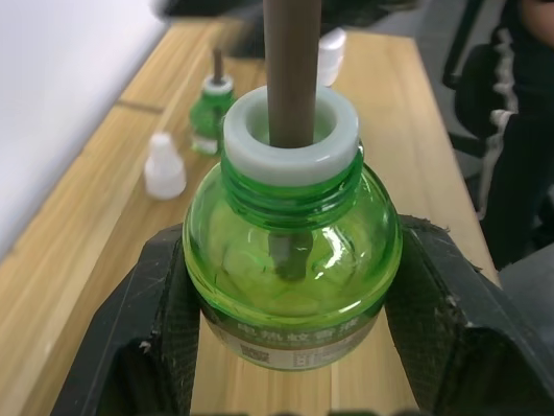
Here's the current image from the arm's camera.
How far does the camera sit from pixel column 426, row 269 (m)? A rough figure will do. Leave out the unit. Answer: 0.07
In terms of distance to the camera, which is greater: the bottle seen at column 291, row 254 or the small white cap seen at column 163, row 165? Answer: small white cap
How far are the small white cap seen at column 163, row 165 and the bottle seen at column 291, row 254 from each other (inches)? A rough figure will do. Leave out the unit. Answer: 8
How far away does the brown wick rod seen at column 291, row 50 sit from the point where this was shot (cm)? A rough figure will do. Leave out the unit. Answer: 6
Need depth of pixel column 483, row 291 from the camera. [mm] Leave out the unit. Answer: 68
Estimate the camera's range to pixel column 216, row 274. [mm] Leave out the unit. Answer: 74
